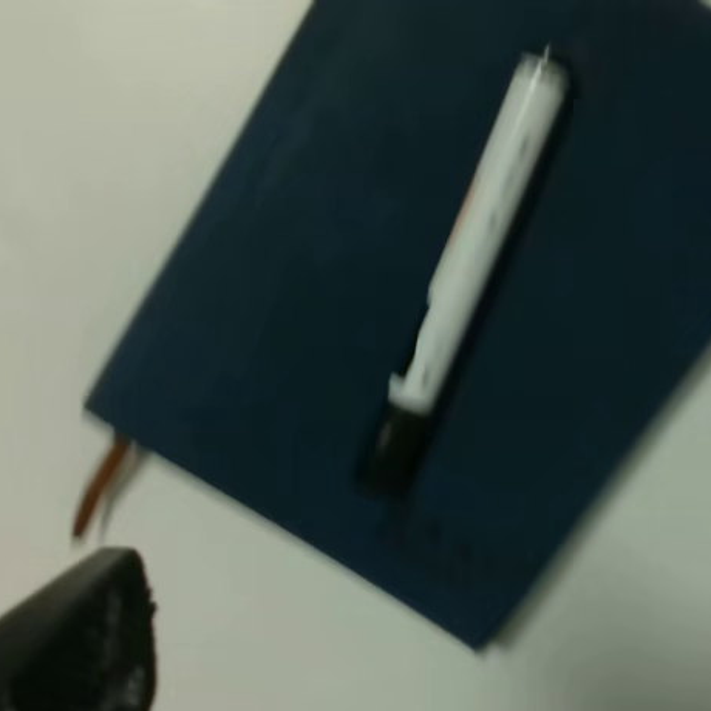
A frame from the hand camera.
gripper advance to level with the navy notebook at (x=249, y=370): 17 cm
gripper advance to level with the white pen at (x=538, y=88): 18 cm
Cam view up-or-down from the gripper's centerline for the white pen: up
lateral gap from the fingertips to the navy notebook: left by 7 cm
